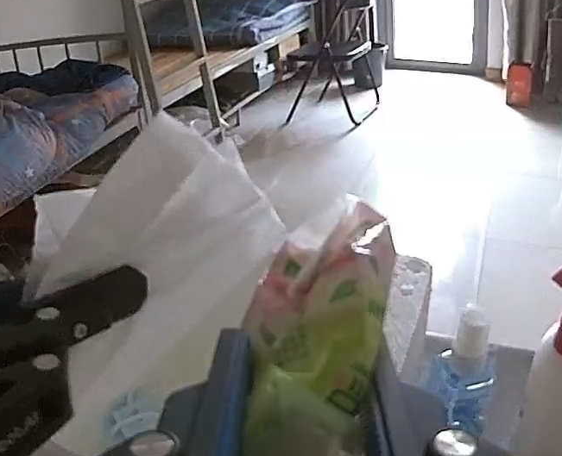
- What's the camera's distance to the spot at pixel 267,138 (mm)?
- Around 2727 millimetres.
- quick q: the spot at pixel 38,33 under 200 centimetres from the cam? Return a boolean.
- False
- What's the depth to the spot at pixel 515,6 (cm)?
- Around 292.3 centimetres.
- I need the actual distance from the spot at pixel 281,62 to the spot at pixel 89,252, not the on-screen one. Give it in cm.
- Around 321.2 centimetres.
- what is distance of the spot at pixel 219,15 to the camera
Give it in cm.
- Around 298.8 centimetres.
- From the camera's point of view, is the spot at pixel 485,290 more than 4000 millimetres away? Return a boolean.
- False
